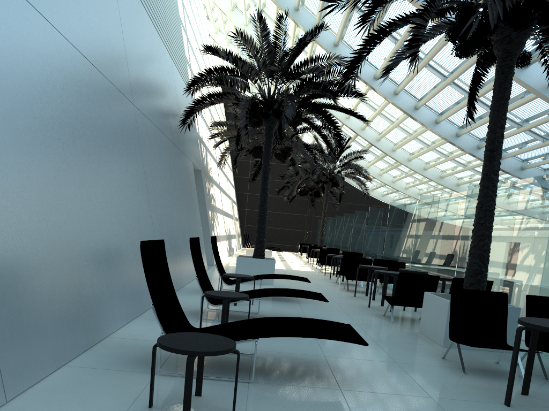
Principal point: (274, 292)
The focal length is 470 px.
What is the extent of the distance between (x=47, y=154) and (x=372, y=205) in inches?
1352

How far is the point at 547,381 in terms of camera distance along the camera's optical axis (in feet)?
16.8

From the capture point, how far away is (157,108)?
31.7ft

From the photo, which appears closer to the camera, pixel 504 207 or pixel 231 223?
pixel 504 207

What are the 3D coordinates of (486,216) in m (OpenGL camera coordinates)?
(3.03, 1.09, -6.68)

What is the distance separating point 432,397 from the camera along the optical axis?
13.8ft

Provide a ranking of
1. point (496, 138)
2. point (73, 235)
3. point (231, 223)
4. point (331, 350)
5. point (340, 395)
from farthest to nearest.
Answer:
point (231, 223)
point (496, 138)
point (331, 350)
point (73, 235)
point (340, 395)

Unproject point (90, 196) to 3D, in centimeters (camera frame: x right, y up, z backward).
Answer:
(-206, 108, -525)

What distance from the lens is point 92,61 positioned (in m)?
5.89

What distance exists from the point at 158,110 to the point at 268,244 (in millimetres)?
27224

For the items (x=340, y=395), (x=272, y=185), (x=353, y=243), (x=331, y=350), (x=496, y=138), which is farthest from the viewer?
(x=272, y=185)

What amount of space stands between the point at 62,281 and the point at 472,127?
639 inches

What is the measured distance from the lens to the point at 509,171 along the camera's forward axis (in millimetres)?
18109

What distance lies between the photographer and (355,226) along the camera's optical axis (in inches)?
799

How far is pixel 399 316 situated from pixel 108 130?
5865 mm

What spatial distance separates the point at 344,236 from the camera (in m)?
23.2

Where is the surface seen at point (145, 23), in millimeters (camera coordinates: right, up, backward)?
(-2630, 5464, -9495)

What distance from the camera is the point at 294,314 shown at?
7.85m

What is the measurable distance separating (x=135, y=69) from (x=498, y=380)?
7549mm

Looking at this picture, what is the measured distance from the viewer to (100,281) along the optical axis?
205 inches

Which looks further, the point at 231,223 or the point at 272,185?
the point at 272,185

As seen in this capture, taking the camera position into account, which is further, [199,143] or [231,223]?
[231,223]

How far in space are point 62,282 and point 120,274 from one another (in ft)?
5.50
